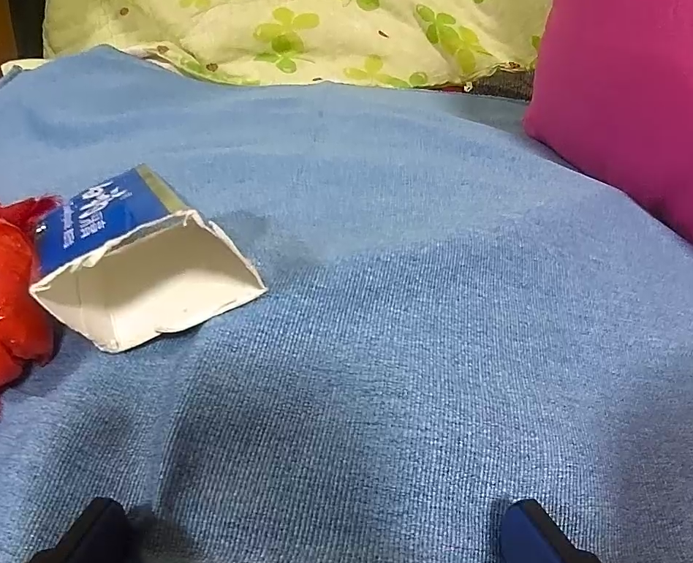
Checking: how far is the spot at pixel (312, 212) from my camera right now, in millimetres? It's 217 mm away.
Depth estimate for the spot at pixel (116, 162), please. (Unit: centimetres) That's 31.1 cm.
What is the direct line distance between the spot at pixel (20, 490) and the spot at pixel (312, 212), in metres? Roughly 0.171 m in a straight line.
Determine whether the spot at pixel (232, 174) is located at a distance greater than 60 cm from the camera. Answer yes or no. no
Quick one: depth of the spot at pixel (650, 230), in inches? The depth is 9.1 in.
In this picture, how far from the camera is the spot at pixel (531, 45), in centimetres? Close to 59.6 cm.
